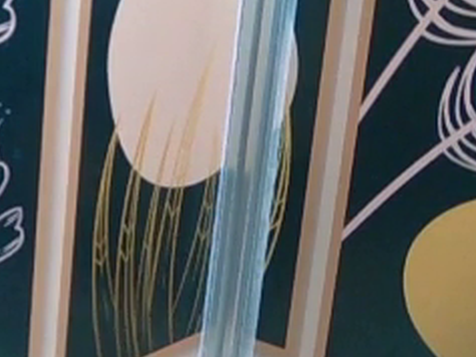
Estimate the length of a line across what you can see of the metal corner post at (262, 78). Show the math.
Physical size ≈ 5.2 cm
Opposite edges: (233, 75), (286, 81)
Apparent size = √((286 − 233)² + (81 − 75)²) = 53 px
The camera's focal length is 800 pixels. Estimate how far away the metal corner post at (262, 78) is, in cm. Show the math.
Depth = focal length × physical size ÷ apparent size = 800 × 5.2 ÷ 53 = 78.5 cm
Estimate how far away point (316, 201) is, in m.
0.773
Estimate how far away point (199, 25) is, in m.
0.713
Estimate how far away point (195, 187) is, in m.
0.766
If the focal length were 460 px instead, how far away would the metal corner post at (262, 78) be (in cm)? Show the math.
Depth = focal length × physical size ÷ apparent size = 460 × 5.2 ÷ 53 = 45.1 cm
